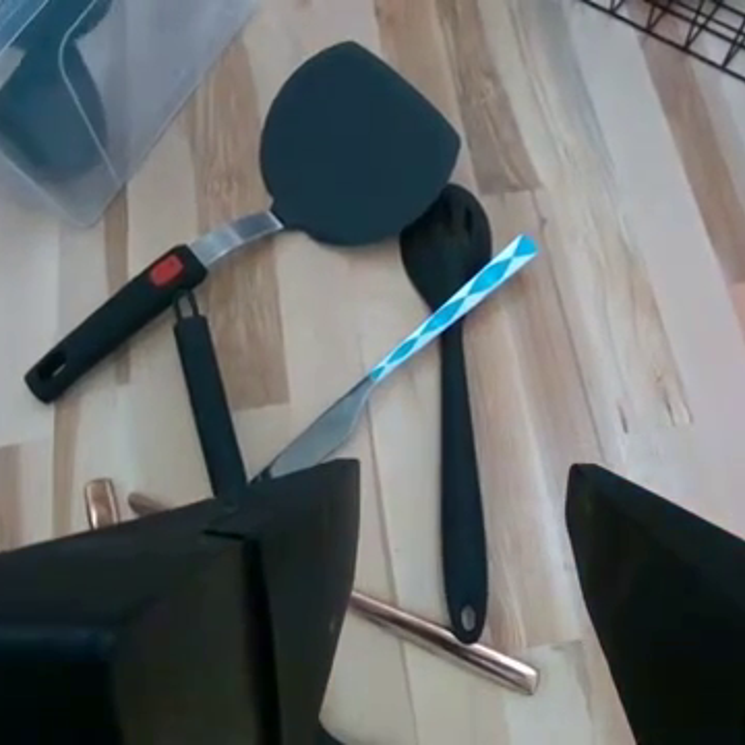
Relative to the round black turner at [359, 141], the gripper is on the right.
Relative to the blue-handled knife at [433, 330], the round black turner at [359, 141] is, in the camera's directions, 0.04 m to the left, 0.12 m up and 0.03 m forward.
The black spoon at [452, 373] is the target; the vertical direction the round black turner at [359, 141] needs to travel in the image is down.
